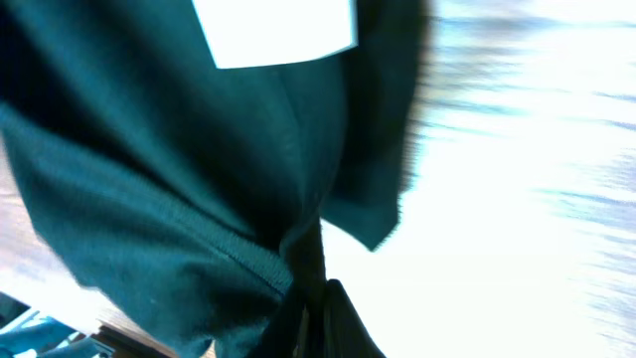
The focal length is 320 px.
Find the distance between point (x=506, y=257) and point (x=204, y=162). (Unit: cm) The distance is about 15.9 cm.
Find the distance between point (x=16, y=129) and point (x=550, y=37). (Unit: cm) The distance is about 28.9 cm.
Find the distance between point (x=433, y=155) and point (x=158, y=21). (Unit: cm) The distance is about 14.2 cm.
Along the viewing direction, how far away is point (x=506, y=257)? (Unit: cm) It's about 15.3 cm away.
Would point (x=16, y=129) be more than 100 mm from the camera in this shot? Yes.
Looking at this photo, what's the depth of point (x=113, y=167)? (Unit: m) Around 0.191 m.
